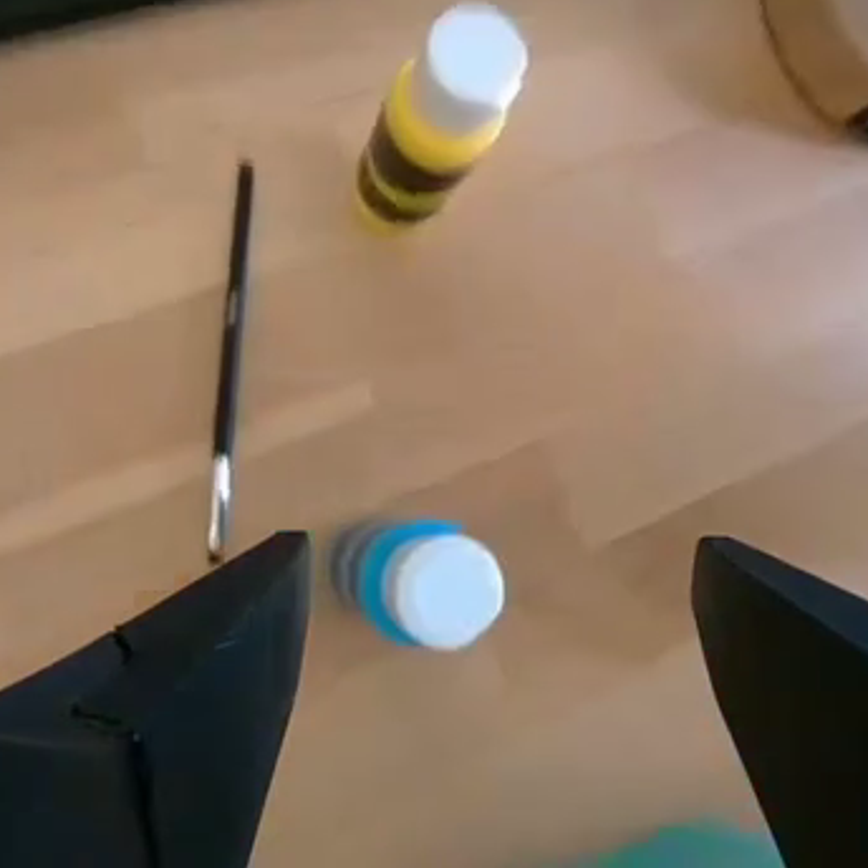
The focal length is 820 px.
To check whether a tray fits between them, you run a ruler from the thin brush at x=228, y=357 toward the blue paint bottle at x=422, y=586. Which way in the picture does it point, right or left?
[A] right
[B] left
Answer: [A]
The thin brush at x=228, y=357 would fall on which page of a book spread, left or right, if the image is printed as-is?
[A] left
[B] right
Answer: [A]
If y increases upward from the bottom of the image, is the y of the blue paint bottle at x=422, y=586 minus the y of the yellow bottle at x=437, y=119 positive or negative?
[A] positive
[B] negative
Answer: [B]
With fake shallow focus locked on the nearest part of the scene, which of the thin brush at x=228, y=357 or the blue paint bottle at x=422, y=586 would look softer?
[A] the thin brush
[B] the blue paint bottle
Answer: [A]
